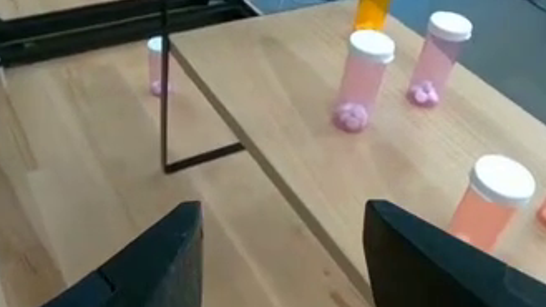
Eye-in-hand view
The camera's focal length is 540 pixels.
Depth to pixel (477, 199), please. 24.3 cm
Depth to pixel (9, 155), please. 48.8 cm
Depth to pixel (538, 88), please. 227.4 cm
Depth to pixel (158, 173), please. 49.8 cm
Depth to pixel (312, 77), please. 38.5 cm
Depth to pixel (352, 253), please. 27.6 cm
